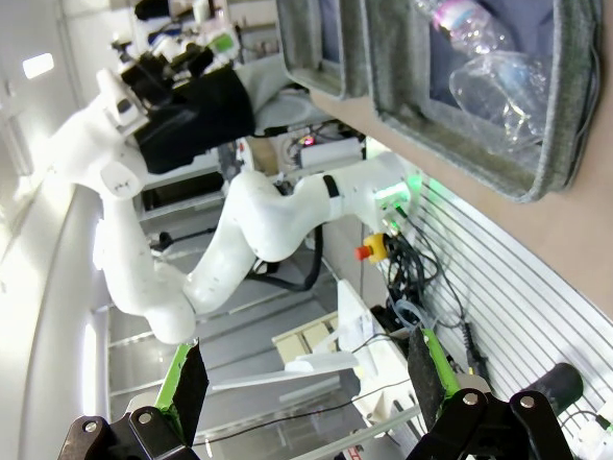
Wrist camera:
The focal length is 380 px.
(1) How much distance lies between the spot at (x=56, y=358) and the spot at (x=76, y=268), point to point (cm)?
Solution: 115
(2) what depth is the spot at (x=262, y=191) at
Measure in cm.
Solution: 78
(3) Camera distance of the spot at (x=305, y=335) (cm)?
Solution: 299
